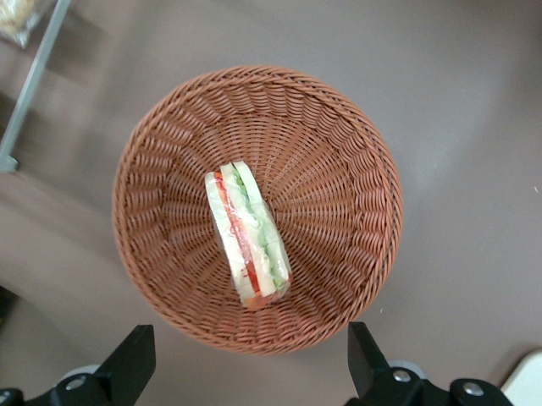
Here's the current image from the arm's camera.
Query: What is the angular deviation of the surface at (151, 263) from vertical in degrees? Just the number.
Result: 27
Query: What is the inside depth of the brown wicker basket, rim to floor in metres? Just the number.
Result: 0.04
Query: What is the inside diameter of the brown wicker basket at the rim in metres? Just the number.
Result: 0.27
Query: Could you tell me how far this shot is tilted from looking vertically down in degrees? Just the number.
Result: 7
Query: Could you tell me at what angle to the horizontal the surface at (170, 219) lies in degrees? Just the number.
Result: 8
